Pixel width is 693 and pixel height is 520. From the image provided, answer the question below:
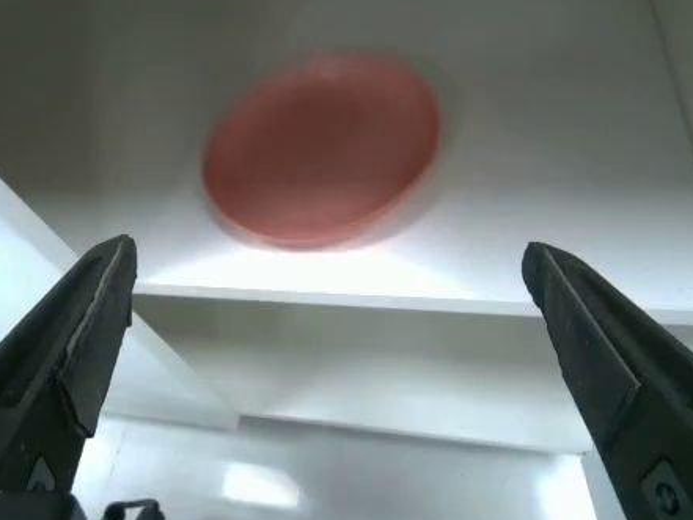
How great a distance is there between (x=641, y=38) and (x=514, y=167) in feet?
0.522

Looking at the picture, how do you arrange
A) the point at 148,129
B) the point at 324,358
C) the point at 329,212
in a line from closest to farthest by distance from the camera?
the point at 329,212
the point at 148,129
the point at 324,358

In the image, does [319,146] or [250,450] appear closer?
[319,146]

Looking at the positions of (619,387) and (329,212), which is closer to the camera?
(619,387)

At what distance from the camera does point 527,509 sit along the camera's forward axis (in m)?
0.591

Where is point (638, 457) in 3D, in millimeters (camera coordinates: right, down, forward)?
(47, 32, 86)

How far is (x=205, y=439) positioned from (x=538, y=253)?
66.1 centimetres

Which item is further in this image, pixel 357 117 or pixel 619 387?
pixel 357 117

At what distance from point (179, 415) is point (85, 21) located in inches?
18.33

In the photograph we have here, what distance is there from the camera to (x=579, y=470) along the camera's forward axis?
0.607 m

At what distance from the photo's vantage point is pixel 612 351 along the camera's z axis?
9.2 centimetres

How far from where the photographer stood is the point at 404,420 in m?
0.539

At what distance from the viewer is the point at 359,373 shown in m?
0.570

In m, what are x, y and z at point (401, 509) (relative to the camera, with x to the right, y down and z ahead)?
(0.064, 0.296, 0.605)

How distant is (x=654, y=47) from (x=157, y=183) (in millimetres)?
392

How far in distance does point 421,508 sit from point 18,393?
2.007 feet

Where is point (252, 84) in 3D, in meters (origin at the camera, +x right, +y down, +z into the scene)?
(-0.085, -0.158, 0.453)

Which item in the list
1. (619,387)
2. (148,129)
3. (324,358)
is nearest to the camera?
(619,387)

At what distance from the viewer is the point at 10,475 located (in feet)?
0.207

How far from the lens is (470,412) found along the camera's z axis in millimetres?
528

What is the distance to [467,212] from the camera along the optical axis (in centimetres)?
34.3

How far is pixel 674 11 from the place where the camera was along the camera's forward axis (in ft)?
1.240

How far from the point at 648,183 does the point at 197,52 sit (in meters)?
0.403
